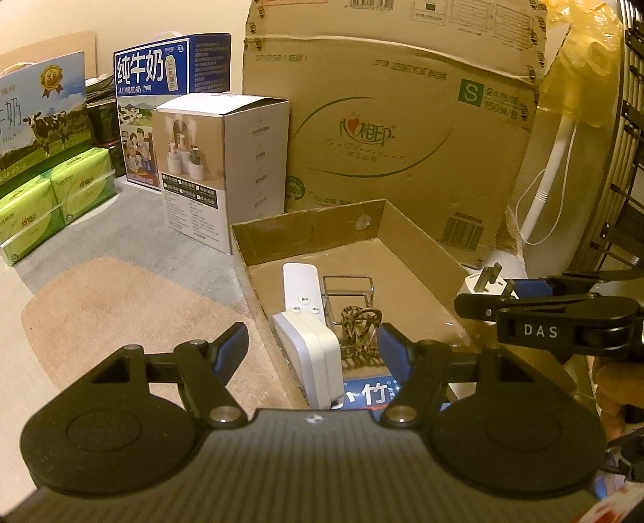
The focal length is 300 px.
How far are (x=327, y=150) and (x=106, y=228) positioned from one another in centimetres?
36.3

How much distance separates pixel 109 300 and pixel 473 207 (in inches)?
18.29

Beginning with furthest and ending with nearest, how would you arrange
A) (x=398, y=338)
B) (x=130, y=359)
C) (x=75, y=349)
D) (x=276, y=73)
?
(x=276, y=73)
(x=75, y=349)
(x=398, y=338)
(x=130, y=359)

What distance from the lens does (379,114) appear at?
333mm

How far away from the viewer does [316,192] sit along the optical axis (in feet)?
1.424

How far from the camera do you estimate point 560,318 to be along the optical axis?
110 millimetres

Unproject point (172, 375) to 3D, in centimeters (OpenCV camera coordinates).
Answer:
(-4.7, 4.0, 8.6)

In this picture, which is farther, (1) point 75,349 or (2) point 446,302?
(2) point 446,302

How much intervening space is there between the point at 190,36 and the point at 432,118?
1.111 ft

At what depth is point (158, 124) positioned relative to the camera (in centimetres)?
31.2

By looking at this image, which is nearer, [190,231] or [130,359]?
[130,359]

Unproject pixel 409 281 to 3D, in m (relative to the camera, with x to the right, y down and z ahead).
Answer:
(0.118, 0.033, 0.361)

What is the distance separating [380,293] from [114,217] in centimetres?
43.1

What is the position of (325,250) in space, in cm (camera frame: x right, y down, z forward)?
(1.5, -0.6, 39.3)

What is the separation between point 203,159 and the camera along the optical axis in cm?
30.8

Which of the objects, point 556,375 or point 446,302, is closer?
point 556,375

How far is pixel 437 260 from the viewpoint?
327mm

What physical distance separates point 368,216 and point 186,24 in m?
1.218

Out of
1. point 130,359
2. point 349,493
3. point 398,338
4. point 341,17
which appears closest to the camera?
point 349,493

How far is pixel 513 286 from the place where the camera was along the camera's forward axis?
182mm

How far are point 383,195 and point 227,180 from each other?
20.4 cm

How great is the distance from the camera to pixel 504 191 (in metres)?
0.319

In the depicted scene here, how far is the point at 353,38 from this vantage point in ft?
0.951
